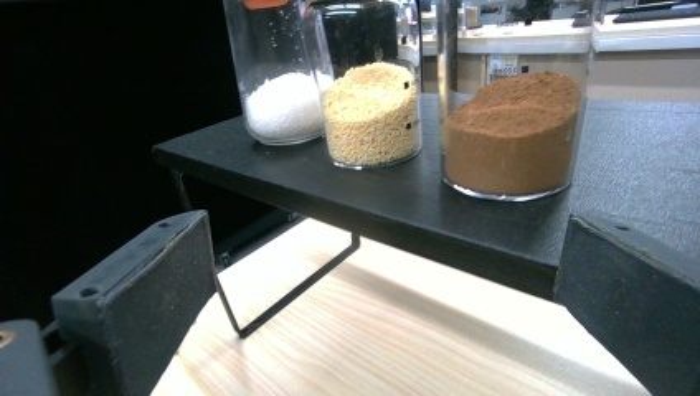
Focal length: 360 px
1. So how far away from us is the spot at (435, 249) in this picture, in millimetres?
Measured from the camera, the spot at (435, 249) is 141 mm away.
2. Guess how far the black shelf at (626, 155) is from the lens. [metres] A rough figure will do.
From the lens, the black shelf at (626, 155) is about 0.17 m away.
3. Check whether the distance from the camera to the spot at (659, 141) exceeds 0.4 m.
nope
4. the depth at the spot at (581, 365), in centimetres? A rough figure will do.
The distance between the lens and the spot at (581, 365) is 31 cm.
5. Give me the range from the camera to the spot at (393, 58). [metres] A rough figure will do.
The camera sees the spot at (393, 58) at a depth of 0.17 m.
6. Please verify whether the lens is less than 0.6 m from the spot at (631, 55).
nope
